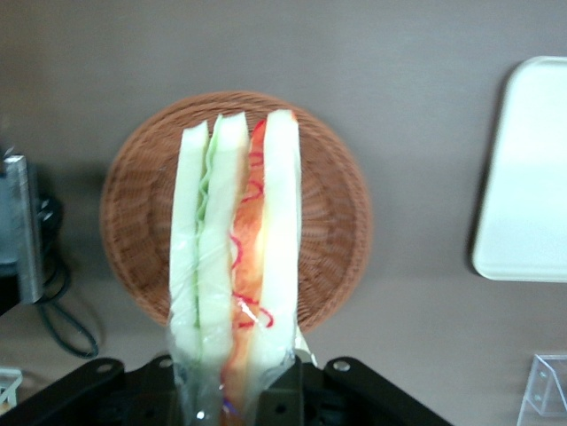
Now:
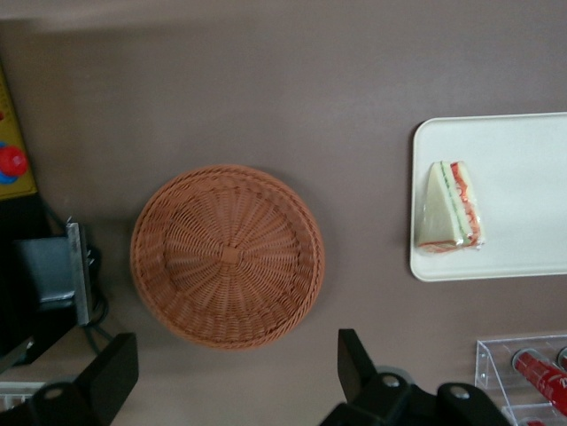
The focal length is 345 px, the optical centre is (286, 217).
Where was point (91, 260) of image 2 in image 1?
[48, 214]
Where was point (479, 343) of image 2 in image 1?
[538, 358]
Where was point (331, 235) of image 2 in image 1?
[376, 208]
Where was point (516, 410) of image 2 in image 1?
out of view
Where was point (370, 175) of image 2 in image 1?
[439, 131]
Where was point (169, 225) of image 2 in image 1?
[158, 176]
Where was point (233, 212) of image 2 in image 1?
hidden
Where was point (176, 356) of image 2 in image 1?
[158, 346]
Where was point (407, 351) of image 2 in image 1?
[448, 360]
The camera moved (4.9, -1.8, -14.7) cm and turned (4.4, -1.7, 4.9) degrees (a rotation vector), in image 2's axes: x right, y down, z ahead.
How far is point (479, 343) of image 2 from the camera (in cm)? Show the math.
Same point in image 1: (538, 358)
Lens distortion: small
With the camera's turn undone = (538, 358) rotated by (-4.4, 1.7, -4.9) degrees = (576, 370)
Parallax in x = 576 - 479 = 97 px
Pixels from centre = 576 - 286 = 290 px
Depth = (focal length × move right - pixels from centre × move ahead) / parallax = (345 × 4.9 - 290 × (-14.7)) / 97 = (1690.5 - (-4263)) / 97 = 5953.5 / 97 = 61.4 cm
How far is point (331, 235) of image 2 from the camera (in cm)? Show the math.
Same point in image 1: (376, 208)
Lens distortion: small
With the camera's turn undone = (376, 208) rotated by (-4.4, 1.7, -4.9) degrees = (387, 226)
Parallax in x = 387 - 331 = 56 px
Pixels from centre = 387 - 286 = 101 px
Depth = (focal length × move right - pixels from centre × move ahead) / parallax = (345 × 4.9 - 101 × (-14.7)) / 56 = (1690.5 - (-1484.7)) / 56 = 3175.2 / 56 = 56.7 cm
